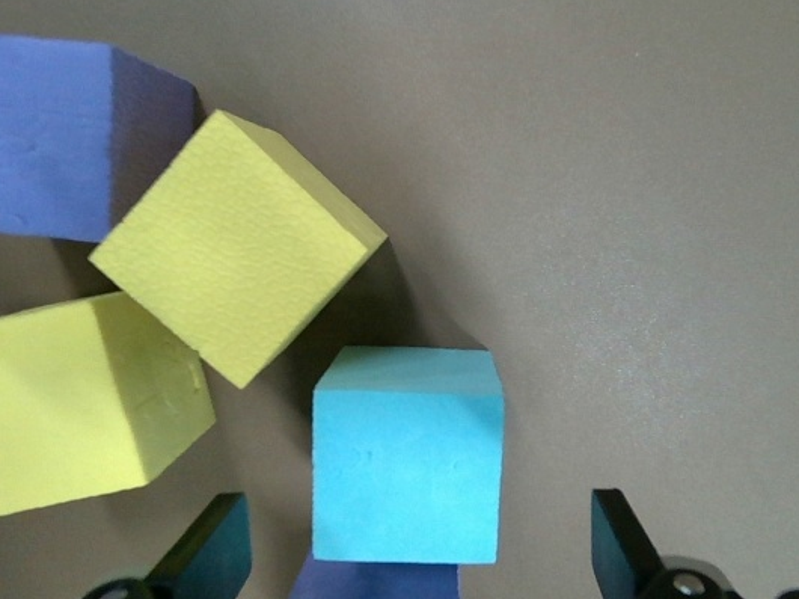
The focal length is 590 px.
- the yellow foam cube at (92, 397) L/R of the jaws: Left
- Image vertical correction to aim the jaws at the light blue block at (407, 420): Up
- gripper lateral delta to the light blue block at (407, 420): Left 0.006 metres
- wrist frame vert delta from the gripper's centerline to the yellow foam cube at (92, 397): Up 0.023 metres
